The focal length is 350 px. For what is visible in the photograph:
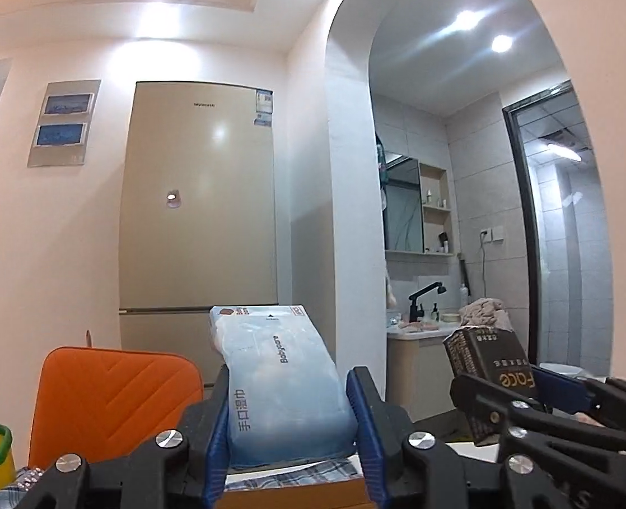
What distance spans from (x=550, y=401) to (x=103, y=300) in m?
1.57

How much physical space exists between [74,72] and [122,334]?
1501 mm

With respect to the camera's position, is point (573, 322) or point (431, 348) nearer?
point (431, 348)

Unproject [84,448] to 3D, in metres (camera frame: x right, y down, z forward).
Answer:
(-0.385, 0.320, 0.417)

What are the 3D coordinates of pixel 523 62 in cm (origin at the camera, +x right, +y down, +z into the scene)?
(129.8, -119.9, 157.1)

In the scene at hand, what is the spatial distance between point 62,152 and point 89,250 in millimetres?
532

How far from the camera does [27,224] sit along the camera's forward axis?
3.887ft

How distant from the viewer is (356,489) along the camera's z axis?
0.33 metres

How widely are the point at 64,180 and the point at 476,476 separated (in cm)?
176.0

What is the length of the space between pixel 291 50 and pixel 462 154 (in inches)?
52.59

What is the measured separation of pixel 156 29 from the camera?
148.2 centimetres

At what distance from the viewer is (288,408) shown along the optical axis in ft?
0.30

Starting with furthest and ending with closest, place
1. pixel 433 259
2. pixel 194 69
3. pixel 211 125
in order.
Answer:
pixel 433 259 → pixel 194 69 → pixel 211 125

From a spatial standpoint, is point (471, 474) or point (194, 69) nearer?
point (471, 474)

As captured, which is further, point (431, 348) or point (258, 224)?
point (431, 348)

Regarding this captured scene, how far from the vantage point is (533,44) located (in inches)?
54.82

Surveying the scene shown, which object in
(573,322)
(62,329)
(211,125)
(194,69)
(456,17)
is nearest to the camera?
(211,125)

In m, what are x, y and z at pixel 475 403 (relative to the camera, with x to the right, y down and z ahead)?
(0.078, 0.067, 0.137)

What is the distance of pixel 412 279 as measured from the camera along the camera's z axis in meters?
2.00

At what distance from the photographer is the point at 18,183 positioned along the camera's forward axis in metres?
1.18

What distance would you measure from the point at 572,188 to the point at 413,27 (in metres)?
2.30

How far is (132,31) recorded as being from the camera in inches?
56.62

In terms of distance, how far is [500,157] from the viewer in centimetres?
191.9
